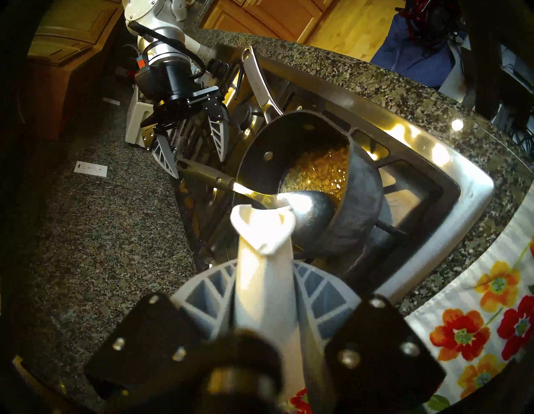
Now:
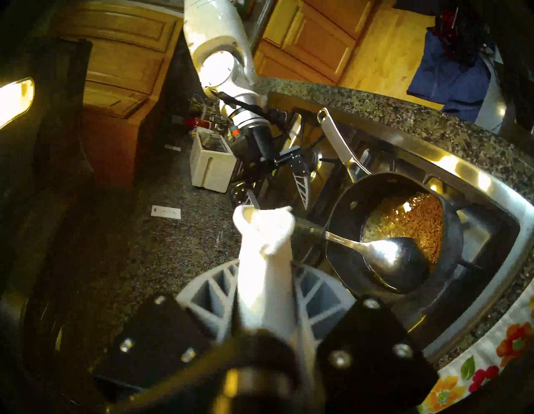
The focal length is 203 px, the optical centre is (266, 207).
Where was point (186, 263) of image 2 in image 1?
[106, 224]
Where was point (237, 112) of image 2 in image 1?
[153, 45]
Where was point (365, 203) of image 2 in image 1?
[281, 155]
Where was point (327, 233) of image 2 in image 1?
[235, 184]
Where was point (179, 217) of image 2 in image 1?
[104, 175]
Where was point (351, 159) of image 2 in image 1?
[268, 102]
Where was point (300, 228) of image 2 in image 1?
[207, 178]
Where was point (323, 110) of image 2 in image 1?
[248, 49]
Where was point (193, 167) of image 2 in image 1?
[128, 121]
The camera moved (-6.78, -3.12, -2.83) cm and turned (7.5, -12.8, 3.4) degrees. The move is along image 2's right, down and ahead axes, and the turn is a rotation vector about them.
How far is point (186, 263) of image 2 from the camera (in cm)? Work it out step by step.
Match in image 1: (106, 224)
Lens distortion: too large to triangulate
Depth by eye ≈ 62.2 cm
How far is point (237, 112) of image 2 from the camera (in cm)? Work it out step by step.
Match in image 1: (153, 45)
Lens distortion: too large to triangulate
Depth by eye ≈ 34.5 cm
